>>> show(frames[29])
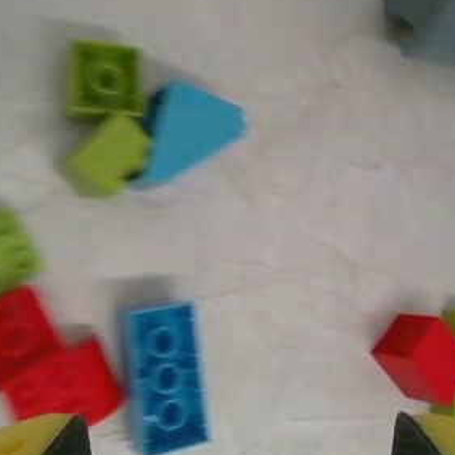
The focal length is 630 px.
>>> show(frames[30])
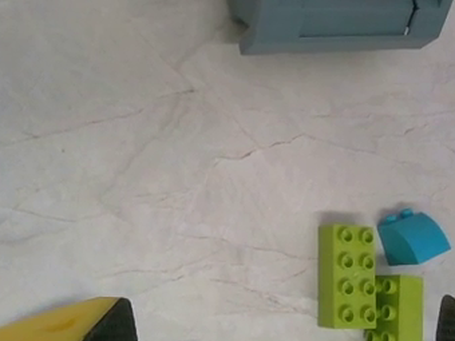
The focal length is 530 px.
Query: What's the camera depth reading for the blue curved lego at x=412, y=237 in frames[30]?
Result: Roughly 35.1 cm.
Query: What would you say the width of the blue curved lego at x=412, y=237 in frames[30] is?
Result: I'd say 4.1 cm.
